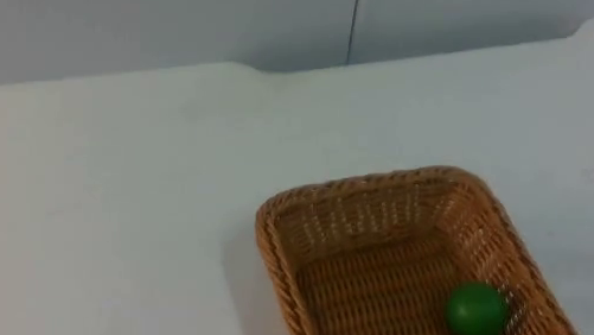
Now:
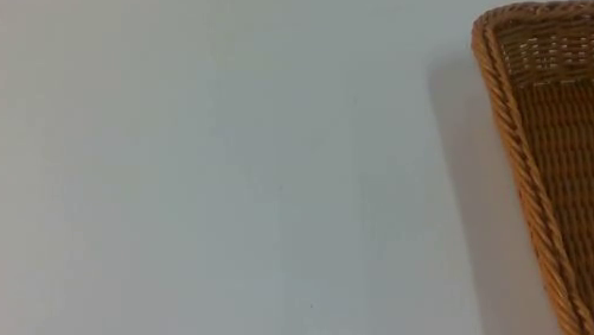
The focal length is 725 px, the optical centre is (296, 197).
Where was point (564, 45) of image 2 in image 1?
[344, 218]
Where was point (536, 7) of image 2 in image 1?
[315, 189]
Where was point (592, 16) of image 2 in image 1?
[364, 191]
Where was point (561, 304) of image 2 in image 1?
out of view
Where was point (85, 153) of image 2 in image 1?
out of view
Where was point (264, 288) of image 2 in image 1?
out of view
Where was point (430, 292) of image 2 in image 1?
out of view
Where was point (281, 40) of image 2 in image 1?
[62, 227]
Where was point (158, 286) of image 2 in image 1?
out of view
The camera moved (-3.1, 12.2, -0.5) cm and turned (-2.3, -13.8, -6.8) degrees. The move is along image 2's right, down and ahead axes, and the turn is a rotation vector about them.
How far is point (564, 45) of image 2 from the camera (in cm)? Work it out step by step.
Match in image 1: (344, 218)
Lens distortion: small
With the camera's turn undone = (344, 218) rotated by (2.3, 13.8, 6.8) degrees = (524, 206)
Parallax in y = 206 - 45 = 161 px
Pixels from centre = 206 - 197 = 9 px
Depth = (focal length · move down - pixels from centre · move ahead) / parallax = (725 · 12.2 - 9 · (-0.5)) / 161 = (8845 - (-4.5)) / 161 = 8849.5 / 161 = 55.0 cm
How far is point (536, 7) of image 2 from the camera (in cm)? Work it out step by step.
Match in image 1: (315, 189)
Lens distortion: small
With the camera's turn undone = (315, 189) rotated by (2.3, 13.8, 6.8) degrees = (497, 172)
Parallax in y = 172 - 7 = 165 px
Pixels from centre = 172 - 197 = -25 px
Depth = (focal length · move down - pixels from centre · move ahead) / parallax = (725 · 12.2 - (-25) · (-0.5)) / 165 = (8845 - 12.5) / 165 = 8832.5 / 165 = 53.5 cm
